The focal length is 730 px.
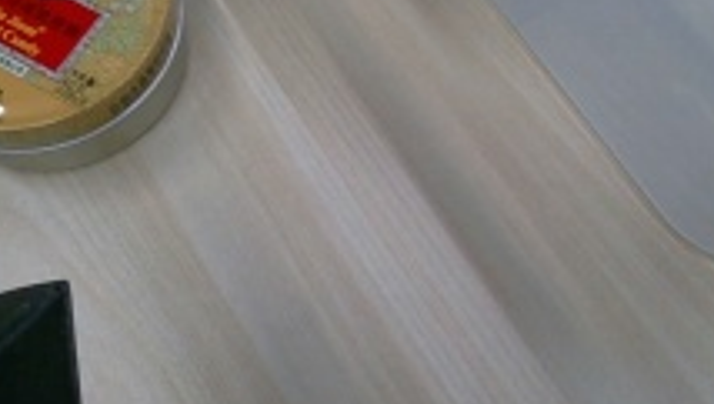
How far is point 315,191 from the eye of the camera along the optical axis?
181 mm

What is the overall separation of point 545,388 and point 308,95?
0.307ft

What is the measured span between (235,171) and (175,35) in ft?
0.118

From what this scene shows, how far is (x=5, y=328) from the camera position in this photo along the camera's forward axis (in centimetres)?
7.5

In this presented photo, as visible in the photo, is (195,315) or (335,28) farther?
(335,28)

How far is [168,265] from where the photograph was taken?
0.174 metres

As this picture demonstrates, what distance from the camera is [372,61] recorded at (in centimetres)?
19.5

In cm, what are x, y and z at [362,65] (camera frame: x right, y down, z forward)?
(0.1, -3.6, 19.4)

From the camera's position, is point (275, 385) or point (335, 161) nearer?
point (275, 385)

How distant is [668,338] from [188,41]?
0.467ft

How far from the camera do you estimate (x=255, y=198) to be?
0.180 meters

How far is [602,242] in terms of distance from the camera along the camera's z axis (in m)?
0.178

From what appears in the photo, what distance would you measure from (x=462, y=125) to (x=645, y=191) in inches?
1.92

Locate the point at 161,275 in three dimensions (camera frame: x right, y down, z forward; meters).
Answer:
(-0.047, 0.018, 0.173)

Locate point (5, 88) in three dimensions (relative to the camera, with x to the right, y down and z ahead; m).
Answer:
(-0.079, -0.025, 0.164)

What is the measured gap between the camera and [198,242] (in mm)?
176

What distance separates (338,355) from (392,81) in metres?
0.073

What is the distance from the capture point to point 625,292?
173mm

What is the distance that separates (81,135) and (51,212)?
2.3 centimetres

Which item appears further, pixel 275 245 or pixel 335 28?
pixel 335 28

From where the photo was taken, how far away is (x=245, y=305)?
0.170 metres
